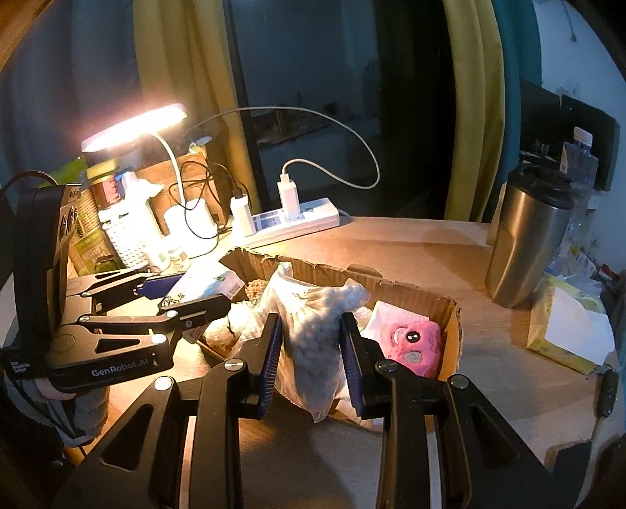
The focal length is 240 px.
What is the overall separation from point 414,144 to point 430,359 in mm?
794

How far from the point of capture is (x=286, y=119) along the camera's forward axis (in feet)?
1.91

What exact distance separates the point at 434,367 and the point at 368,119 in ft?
2.51

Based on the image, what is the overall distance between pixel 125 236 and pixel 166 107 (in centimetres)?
26.9

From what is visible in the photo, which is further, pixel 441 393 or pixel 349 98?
pixel 349 98

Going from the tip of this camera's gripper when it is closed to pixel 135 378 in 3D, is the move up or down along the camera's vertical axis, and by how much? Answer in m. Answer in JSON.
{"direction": "down", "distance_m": 0.026}

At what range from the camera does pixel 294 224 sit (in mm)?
402

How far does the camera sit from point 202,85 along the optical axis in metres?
0.41

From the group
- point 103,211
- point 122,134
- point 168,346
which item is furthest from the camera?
point 103,211

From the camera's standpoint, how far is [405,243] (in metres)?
0.36

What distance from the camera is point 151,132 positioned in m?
0.27

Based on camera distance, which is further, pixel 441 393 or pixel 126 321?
pixel 126 321

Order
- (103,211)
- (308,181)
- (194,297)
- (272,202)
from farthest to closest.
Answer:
(308,181) → (272,202) → (103,211) → (194,297)

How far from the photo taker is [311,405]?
0.11m

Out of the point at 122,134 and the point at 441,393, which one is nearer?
the point at 441,393

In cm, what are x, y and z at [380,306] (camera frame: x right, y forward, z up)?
(6.8, 21.8, -4.8)

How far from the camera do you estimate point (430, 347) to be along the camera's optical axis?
172 millimetres

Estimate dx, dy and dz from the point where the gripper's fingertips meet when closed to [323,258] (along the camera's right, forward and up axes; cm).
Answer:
(2.0, 23.4, 3.3)

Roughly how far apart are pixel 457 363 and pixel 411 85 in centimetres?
85.5

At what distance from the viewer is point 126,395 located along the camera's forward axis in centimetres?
20.0

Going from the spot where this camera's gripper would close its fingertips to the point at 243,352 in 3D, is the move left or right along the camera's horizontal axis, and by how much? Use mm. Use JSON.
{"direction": "left", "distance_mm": 28}

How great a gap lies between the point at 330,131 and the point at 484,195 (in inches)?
23.39

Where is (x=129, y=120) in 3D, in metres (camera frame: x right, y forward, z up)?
(-0.214, 0.193, 0.161)

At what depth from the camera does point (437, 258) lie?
12.69 inches

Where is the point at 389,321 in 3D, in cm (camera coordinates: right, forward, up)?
(7.4, 20.7, -6.0)

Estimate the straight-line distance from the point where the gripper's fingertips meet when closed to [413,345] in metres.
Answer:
0.10

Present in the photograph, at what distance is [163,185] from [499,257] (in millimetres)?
567
